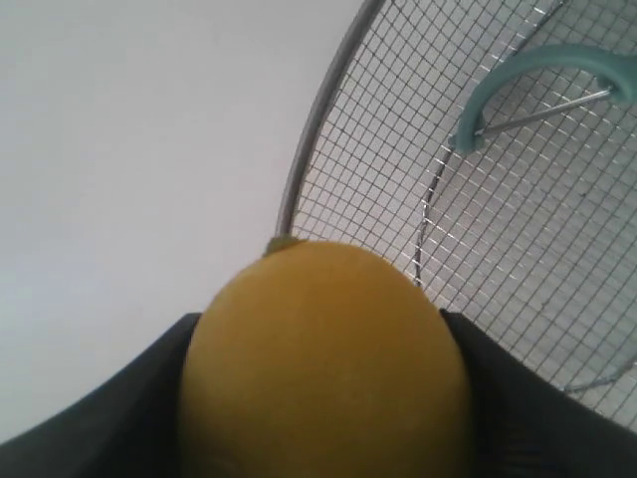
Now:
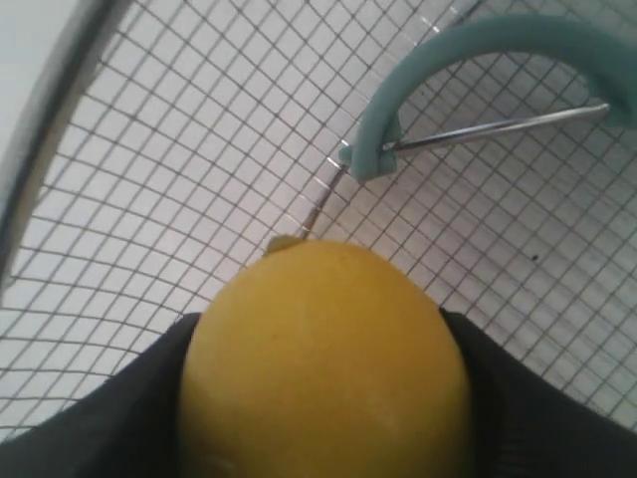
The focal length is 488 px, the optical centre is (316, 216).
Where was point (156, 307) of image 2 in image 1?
hidden
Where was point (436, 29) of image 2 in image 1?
[503, 59]
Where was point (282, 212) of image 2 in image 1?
[415, 181]
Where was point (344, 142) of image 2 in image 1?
[450, 135]
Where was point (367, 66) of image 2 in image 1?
[460, 87]
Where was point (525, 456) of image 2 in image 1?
on the gripper
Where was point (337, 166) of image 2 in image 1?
[447, 149]
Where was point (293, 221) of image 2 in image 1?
[423, 186]
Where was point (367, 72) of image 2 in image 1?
[461, 91]
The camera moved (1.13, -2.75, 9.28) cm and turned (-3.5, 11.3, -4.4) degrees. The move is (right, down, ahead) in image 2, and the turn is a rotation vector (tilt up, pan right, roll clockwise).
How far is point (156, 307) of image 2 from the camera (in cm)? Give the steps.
Same point in image 1: hidden, so can't triangulate
Estimated depth ≈ 14.9 cm
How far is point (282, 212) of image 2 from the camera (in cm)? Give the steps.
Same point in image 1: (415, 181)
Lens distortion: small
Without the rotation = (415, 181) rotated by (3.5, -11.3, 4.4) degrees = (321, 156)
Parallax in y = 156 − 212 = -56 px
Pixels from centre = 156 − 216 = -60 px
Depth = (focal length × move down − pixels from centre × move ahead) ÷ parallax = (488 × (-2.75) − (-60) × 9.28) ÷ (-56) = (-1342 − (-556.8)) ÷ (-56) = -785.2 ÷ (-56) = 14.0 cm
